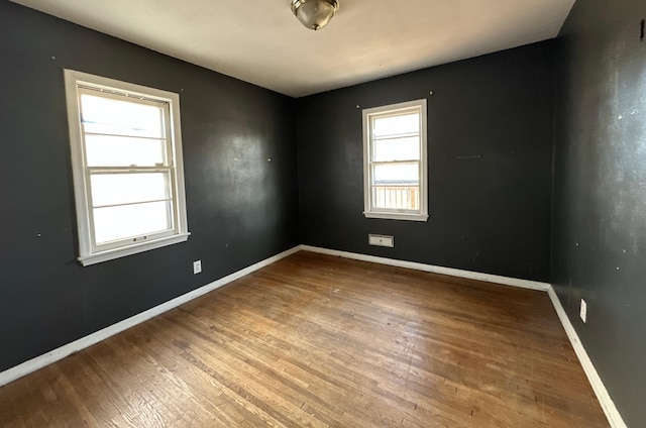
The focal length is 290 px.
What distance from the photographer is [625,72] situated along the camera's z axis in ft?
4.58

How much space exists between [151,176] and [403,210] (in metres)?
2.96

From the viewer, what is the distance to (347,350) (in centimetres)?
212

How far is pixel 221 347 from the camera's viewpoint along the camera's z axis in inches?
86.9

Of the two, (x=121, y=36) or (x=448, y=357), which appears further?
(x=121, y=36)

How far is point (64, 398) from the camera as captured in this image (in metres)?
1.75

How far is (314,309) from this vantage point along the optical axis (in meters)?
2.79

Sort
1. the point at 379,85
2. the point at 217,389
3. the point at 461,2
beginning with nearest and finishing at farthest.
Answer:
the point at 217,389
the point at 461,2
the point at 379,85

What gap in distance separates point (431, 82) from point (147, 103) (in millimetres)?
3093

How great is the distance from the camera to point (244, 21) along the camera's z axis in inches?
88.1

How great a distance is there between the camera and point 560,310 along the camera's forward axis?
8.06ft

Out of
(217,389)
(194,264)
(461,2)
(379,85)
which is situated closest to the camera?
(217,389)

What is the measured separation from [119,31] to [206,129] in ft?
3.57

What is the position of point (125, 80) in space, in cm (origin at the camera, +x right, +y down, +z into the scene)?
(-172, -117, 249)

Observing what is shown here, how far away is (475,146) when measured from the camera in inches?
127

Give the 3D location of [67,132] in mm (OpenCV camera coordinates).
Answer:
(-1932, -614, 2154)

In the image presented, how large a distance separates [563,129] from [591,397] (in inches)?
81.9

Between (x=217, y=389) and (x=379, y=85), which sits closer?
(x=217, y=389)

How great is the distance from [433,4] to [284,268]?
3.28 metres

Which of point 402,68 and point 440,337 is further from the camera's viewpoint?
point 402,68

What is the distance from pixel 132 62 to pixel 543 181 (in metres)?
4.08

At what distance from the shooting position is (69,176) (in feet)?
7.15

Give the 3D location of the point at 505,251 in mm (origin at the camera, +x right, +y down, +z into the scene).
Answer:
(2032, 422, 3182)
